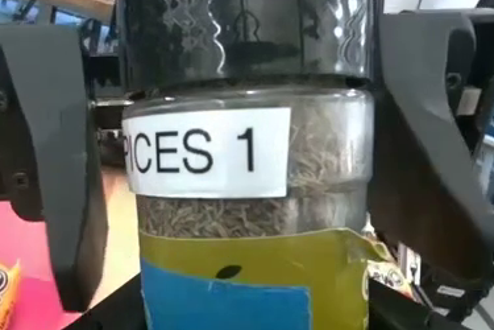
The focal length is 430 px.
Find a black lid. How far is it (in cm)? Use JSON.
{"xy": [224, 20], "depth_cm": 6.1}
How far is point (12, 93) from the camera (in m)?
0.115
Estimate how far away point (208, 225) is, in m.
0.063
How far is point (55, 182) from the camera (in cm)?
8.1
